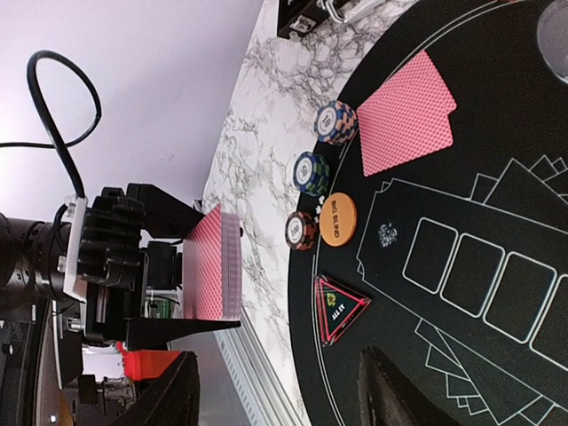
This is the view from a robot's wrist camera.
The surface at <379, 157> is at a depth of 24 centimeters.
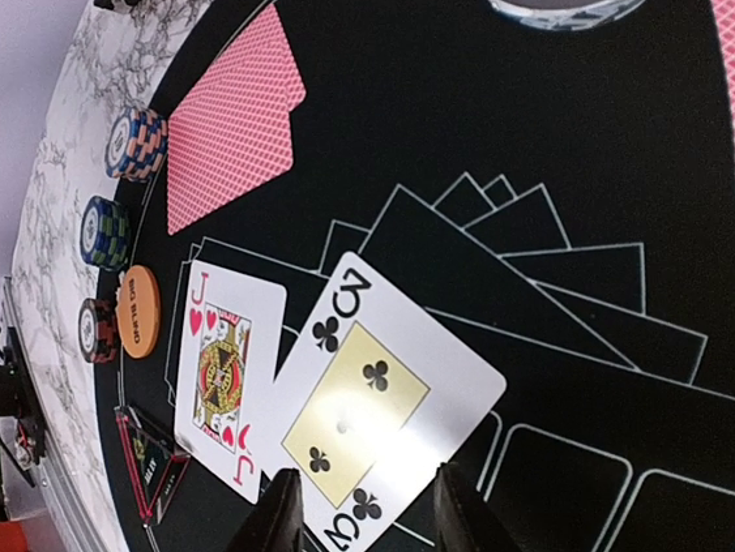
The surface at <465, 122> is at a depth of 12 centimeters.
